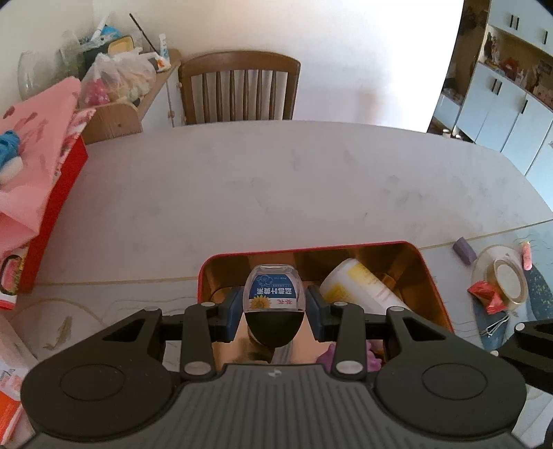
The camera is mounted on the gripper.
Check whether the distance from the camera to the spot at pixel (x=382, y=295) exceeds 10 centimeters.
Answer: yep
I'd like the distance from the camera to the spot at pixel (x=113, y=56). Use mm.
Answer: 384 millimeters
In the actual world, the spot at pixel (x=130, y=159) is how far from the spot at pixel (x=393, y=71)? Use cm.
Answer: 117.1 centimeters
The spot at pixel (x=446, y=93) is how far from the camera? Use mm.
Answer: 2052 millimeters
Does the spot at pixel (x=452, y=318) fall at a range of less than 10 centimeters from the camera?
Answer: nope
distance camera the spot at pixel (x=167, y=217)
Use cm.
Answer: 28.9 centimeters
